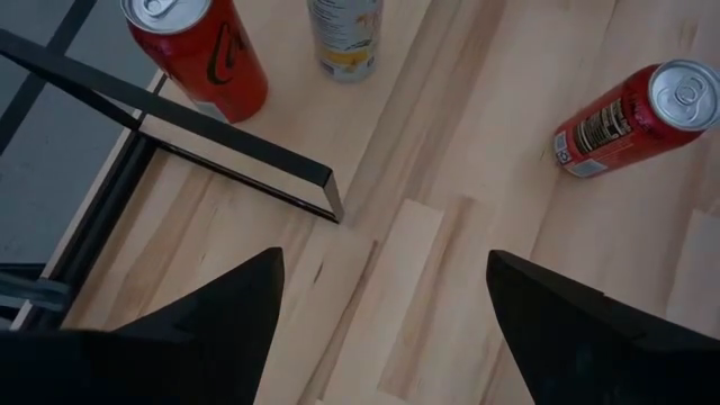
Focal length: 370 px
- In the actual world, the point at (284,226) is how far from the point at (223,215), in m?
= 0.061
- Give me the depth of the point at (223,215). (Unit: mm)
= 357
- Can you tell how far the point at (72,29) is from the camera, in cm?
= 132.9
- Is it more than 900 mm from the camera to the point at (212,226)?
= Nope
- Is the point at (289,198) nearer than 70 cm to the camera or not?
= Yep
